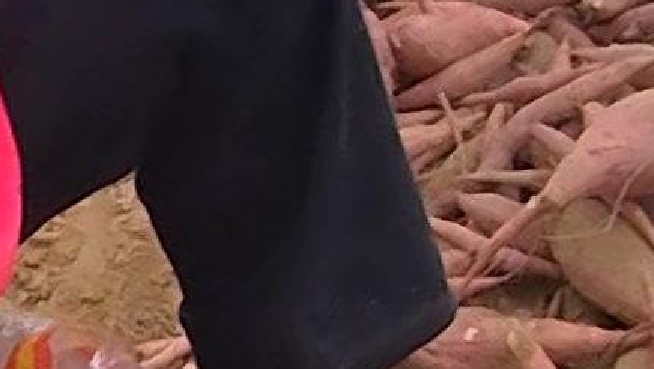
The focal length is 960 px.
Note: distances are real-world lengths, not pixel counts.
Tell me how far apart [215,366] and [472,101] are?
21.50 inches

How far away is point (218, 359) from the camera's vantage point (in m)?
0.547

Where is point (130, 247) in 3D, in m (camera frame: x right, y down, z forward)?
(-0.174, 0.056, 0.862)

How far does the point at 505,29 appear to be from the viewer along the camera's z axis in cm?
109.9

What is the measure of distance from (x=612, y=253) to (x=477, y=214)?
163 millimetres

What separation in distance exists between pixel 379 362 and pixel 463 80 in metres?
0.561

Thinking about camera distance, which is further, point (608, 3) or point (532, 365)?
point (608, 3)

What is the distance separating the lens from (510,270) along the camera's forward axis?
820 millimetres

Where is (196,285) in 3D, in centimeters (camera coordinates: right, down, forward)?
(-7.2, 5.6, 53.7)

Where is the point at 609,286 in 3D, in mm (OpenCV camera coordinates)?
(209, 76, 703)

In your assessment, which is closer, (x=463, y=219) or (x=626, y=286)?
(x=626, y=286)

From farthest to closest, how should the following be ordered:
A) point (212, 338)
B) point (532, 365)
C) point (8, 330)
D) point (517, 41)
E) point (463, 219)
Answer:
point (517, 41), point (463, 219), point (532, 365), point (212, 338), point (8, 330)

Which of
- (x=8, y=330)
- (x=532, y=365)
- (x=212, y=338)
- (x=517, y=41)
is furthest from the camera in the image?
(x=517, y=41)

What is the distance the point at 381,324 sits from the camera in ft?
1.749

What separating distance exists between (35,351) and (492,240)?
0.454 metres

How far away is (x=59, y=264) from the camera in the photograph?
33.85 inches

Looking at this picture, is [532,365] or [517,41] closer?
[532,365]

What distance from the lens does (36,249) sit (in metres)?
0.871

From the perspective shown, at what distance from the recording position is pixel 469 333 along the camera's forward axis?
724mm

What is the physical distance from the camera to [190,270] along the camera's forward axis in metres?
0.535

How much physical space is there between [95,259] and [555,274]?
40.1cm

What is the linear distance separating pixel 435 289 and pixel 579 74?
43.0 cm

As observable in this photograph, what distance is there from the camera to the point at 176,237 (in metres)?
0.530
